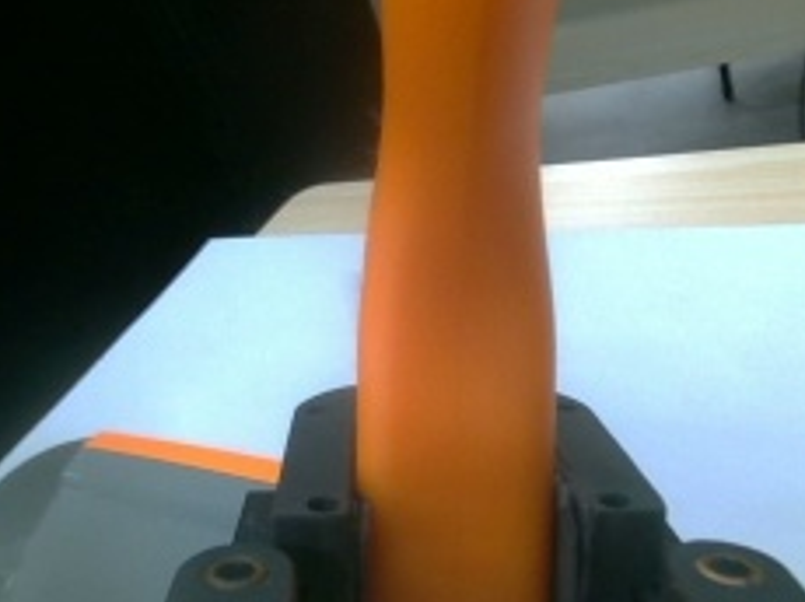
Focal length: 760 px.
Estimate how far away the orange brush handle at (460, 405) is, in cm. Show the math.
Actual span ≈ 2.1 cm
Endpoints: (362, 405), (551, 406)
Apparent span = √((551 − 362)² + (406 − 405)²) = 189 px
Distance = focal length × actual span ÷ apparent span = 760 × 2.1 ÷ 189 = 8.4 cm
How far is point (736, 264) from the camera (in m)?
0.321
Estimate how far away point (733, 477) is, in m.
0.250
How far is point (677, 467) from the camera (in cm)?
26.2
